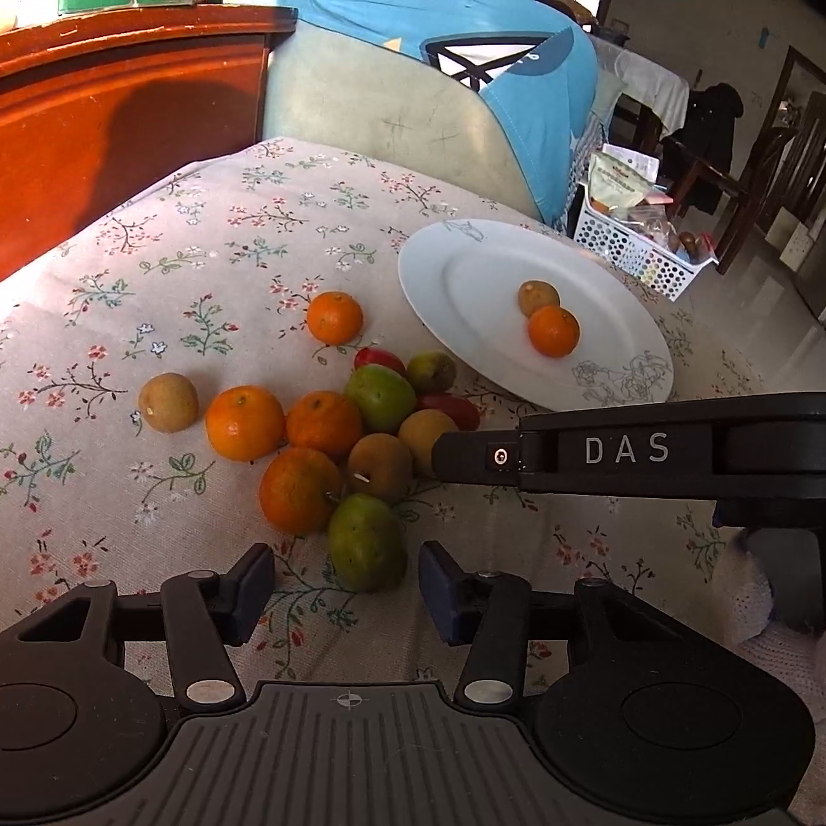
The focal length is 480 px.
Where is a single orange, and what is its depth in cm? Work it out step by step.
Position in the image: (334, 317)
Edges: (306, 318), (363, 318)
Size in the image = 363 - 306 = 57 px
Physical size ≈ 3.0 cm
Distance from the camera = focal length * physical size / size in the image = 480 * 3.0 / 57 = 25.3 cm
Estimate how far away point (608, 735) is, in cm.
4.7
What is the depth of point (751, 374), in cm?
33.4
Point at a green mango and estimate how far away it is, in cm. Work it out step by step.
Position in the image: (368, 541)
Edges: (358, 493), (374, 592)
Size in the image = sqrt((374 - 358)^2 + (592 - 493)^2) = 100 px
Physical size ≈ 3.7 cm
Distance from the camera = focal length * physical size / size in the image = 480 * 3.7 / 100 = 17.8 cm
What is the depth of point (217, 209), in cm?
33.2
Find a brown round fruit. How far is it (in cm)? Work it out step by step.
Position in the image: (380, 467)
Edges: (348, 458), (413, 476)
Size in the image = sqrt((413 - 348)^2 + (476 - 458)^2) = 67 px
Physical size ≈ 2.7 cm
Distance from the camera = focal length * physical size / size in the image = 480 * 2.7 / 67 = 19.3 cm
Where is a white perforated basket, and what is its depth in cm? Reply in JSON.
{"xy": [635, 253], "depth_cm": 105.4}
